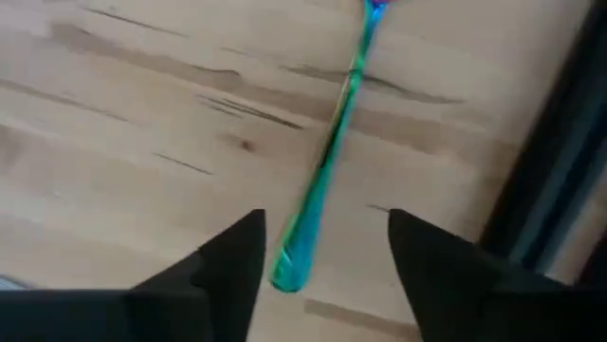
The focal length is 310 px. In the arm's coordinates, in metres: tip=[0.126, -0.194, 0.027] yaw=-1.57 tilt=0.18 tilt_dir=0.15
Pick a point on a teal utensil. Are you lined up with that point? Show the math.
Teal utensil: pixel (327, 161)
Spot straight below the gripper: (325, 197)
Error right in the picture ≈ 0.001 m
Error up in the picture ≈ 0.018 m
Picture right, in the arm's axes = (cos(yaw), sin(yaw)) = (cos(-1.57), sin(-1.57)) = (0.001, -1.000)
Picture up, in the arm's axes = (-sin(yaw), cos(yaw)) = (1.000, 0.001)
Move = error right × picture right + error up × picture up = 0.001 × (0.001, -1.000) + 0.018 × (1.000, 0.001) = (0.018, -0.001) m
New position = tip + move = (0.126, -0.194) + (0.018, -0.001) = (0.144, -0.195) m
Distance to move = √(0.018² + (-0.001)²) = 0.018 m
Lined up (within 0.02 m)? 0.018 < 0.02, so yes
